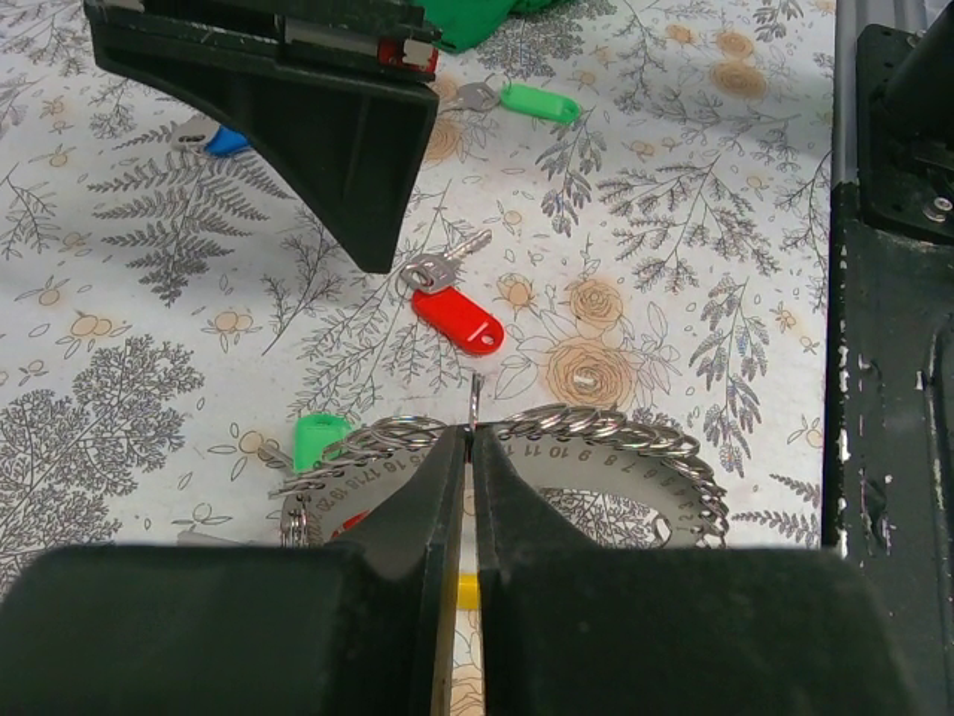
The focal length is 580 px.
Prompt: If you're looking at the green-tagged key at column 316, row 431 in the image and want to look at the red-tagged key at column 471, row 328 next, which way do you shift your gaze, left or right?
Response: Right

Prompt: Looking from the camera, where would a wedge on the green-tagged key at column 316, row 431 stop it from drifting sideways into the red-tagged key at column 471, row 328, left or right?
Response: Right

